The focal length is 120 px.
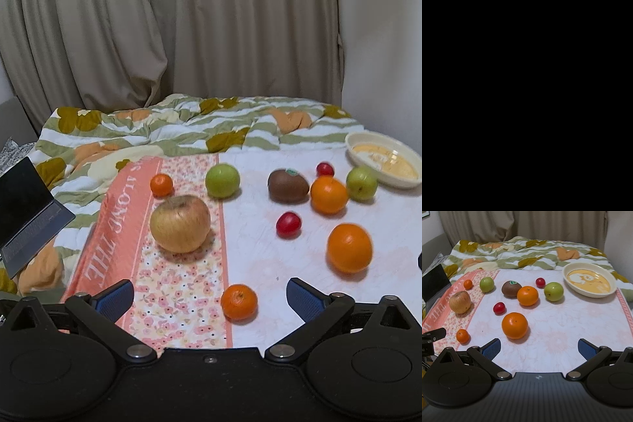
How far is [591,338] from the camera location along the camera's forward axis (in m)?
0.250

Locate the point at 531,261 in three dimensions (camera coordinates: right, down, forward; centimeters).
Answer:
(2.7, -39.6, 81.4)

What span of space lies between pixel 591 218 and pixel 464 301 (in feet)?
5.063

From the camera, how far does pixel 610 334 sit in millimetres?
246

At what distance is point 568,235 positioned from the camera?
1.188 meters

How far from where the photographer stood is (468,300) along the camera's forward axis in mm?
328

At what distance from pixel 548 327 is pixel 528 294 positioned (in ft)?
0.319

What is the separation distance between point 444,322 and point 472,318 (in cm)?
11.6

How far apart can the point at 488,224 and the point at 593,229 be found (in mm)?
1286

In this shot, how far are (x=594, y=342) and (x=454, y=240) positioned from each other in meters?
1.933

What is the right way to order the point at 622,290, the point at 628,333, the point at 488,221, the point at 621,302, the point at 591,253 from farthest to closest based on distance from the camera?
the point at 488,221
the point at 591,253
the point at 622,290
the point at 621,302
the point at 628,333

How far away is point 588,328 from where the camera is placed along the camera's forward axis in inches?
10.50

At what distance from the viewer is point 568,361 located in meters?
0.225

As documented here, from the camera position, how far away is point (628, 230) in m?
0.533

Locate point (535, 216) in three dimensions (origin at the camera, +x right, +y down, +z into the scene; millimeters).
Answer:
(65, -1163, 1063)

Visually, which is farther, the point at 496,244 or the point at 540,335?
the point at 496,244

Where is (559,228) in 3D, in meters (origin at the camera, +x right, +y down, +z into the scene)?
(0.352, -1.039, 1.126)

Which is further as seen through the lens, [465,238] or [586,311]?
[465,238]

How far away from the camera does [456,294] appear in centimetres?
31.1

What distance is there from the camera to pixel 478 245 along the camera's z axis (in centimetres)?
100.3

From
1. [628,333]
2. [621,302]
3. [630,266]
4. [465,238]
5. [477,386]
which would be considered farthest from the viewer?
[465,238]

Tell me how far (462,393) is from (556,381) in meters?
0.045

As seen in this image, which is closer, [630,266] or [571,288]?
[571,288]
